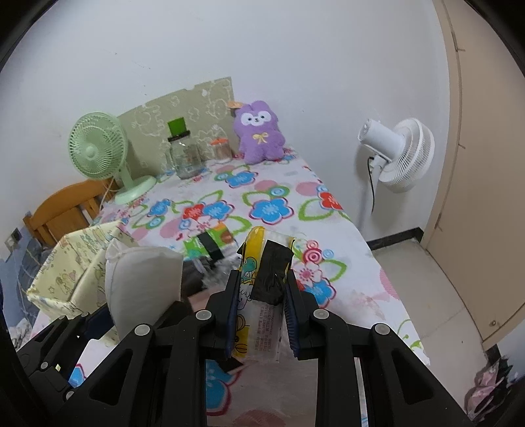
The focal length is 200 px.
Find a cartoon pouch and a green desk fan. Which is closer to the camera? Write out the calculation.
Cartoon pouch: pixel (259, 309), depth ≈ 9.5 cm
Green desk fan: pixel (97, 143), depth ≈ 38.5 cm
Comparison: 9.5 < 38.5
Closer: cartoon pouch
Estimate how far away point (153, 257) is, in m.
0.118
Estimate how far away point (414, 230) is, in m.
1.071
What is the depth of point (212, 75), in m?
0.516
